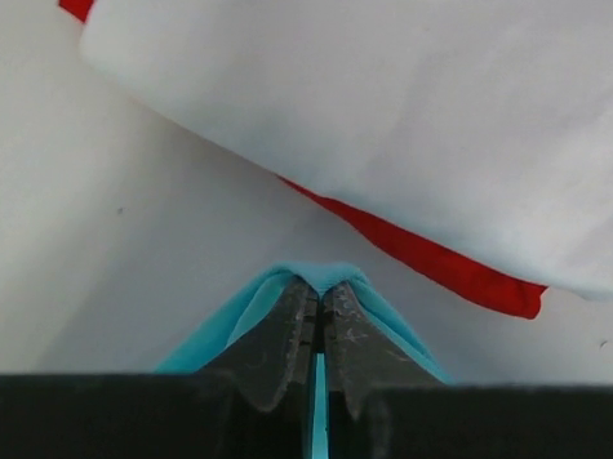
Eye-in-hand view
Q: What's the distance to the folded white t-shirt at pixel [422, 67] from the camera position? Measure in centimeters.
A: 20.9cm
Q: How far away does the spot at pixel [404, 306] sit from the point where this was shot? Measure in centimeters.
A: 26.3cm
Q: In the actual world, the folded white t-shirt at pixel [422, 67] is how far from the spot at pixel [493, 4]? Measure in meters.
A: 0.037m
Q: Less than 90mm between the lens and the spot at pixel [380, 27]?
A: no
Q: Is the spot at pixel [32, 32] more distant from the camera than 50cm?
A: no
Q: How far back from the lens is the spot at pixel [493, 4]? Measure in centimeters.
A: 20.7cm
